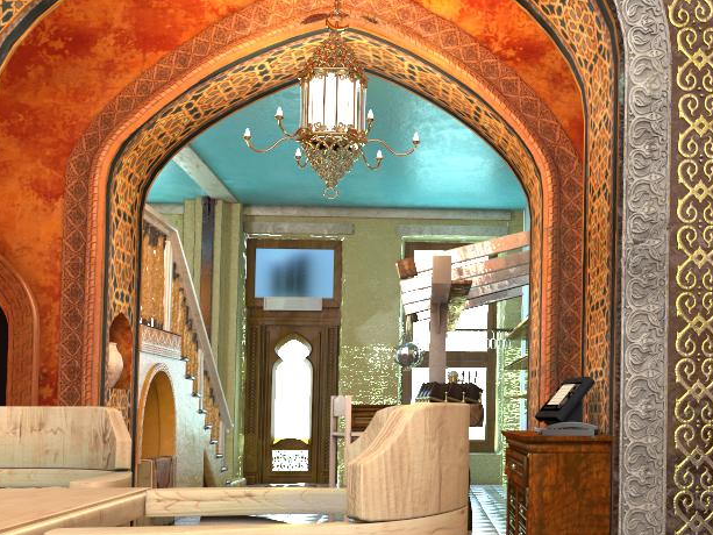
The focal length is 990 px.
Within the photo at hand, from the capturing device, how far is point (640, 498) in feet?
15.4

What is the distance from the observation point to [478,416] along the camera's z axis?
30.5 ft

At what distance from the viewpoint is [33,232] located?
27.9ft

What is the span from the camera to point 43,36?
8.72m

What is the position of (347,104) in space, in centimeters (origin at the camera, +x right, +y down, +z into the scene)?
(-7, -117, 745)

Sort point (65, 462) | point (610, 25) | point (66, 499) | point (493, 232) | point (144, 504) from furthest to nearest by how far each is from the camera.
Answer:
point (493, 232) > point (610, 25) > point (65, 462) > point (144, 504) > point (66, 499)

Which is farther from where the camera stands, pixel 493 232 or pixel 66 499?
pixel 493 232

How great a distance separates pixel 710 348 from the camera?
486 centimetres

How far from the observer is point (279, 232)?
1628 cm

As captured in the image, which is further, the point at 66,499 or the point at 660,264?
the point at 660,264

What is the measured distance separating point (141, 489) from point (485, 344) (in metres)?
12.4

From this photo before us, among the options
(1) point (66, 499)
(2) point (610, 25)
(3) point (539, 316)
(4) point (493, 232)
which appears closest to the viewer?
(1) point (66, 499)

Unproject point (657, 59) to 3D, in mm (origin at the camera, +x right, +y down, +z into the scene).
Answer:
(1501, -1053, 4990)

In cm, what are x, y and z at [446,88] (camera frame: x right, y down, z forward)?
(77, -156, 896)

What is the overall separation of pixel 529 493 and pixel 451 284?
4.34 m

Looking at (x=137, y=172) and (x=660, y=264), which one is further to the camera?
(x=137, y=172)

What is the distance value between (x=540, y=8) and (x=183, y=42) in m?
3.56

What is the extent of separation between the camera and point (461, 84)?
8578 mm

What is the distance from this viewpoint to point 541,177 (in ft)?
27.4

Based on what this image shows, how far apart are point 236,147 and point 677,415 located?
29.3 feet

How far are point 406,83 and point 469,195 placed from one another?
587 cm

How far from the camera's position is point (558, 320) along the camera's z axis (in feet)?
26.5

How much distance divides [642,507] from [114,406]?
531cm
